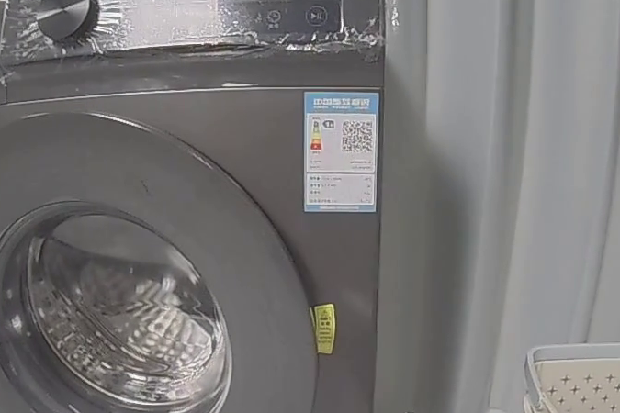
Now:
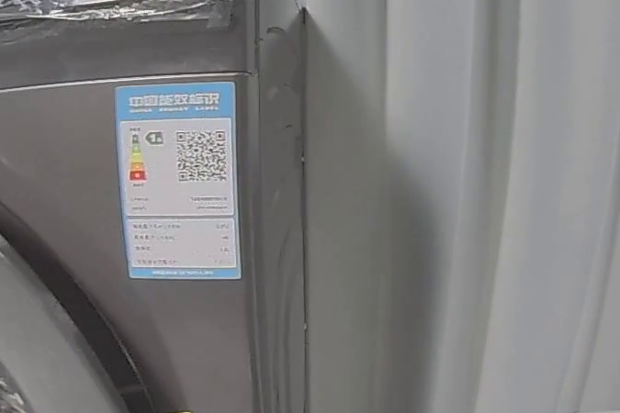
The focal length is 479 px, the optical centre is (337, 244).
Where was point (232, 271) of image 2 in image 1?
[371, 207]
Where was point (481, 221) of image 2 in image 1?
[503, 199]
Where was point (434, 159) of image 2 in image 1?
[466, 149]
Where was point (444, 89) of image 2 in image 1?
[474, 95]
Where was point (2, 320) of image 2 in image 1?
[222, 237]
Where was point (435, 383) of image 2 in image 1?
[465, 333]
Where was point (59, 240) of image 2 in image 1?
[255, 188]
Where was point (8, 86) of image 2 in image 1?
[228, 86]
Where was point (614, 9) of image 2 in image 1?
[608, 32]
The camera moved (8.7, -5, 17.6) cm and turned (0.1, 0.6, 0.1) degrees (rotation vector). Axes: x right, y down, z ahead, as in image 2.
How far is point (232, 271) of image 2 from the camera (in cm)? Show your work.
Same point in image 1: (371, 207)
Lens distortion: small
Corrected for the turn = (371, 207) rotated by (-0.1, -0.6, -0.1) degrees = (366, 208)
Parallax in x = 366 − 232 = 134 px
Pixels from centre = 366 − 337 = 29 px
Depth = (focal length × move right − pixels from centre × move ahead) / parallax = (479 × 8.7 − 29 × 17.6) / 134 = (4167.3 − 510.4) / 134 = 3656.9 / 134 = 27.3 cm
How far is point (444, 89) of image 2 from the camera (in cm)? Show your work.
Same point in image 1: (474, 95)
Lens distortion: too large to triangulate
Estimated depth ≈ 65.1 cm
